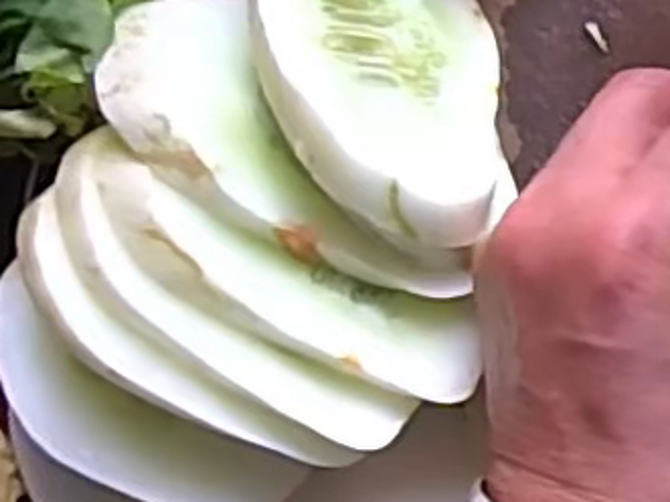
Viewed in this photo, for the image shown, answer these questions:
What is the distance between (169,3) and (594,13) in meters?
0.115

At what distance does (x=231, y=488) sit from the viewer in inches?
11.97

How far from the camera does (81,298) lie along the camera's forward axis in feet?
0.961

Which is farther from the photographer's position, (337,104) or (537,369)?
(337,104)

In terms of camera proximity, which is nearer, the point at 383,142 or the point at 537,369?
the point at 537,369

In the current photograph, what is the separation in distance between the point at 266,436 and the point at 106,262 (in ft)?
0.189

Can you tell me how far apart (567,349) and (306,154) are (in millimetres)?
79

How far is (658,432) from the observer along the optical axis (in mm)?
226

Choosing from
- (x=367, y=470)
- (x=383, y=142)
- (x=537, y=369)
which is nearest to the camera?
(x=537, y=369)

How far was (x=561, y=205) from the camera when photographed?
235mm

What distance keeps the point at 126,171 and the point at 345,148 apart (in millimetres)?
61

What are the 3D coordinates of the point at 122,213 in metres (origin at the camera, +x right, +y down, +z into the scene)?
(-0.050, -0.009, 0.291)

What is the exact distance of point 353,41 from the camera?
28.7 cm

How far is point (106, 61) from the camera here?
0.302m

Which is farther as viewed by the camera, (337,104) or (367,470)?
(367,470)

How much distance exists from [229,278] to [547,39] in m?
0.110

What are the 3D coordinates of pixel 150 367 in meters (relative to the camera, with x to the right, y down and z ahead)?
(-0.042, 0.027, 0.283)

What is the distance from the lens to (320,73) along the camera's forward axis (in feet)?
0.910

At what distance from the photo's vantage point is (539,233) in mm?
234

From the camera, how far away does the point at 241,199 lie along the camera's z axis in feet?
0.936

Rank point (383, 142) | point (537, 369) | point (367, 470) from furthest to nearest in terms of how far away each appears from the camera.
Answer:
1. point (367, 470)
2. point (383, 142)
3. point (537, 369)

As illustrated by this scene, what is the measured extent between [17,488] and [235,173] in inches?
5.09

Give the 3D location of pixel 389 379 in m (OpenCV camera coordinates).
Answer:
(0.014, 0.031, 0.277)
